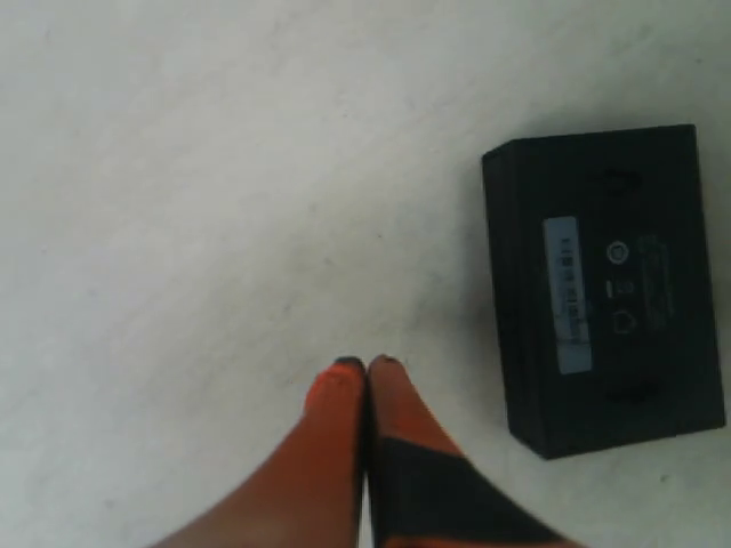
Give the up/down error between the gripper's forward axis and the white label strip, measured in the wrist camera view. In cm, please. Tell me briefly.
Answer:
Should be 1.2 cm up.
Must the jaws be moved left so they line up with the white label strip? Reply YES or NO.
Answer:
NO
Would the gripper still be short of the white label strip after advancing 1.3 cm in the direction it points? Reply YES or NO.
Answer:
YES
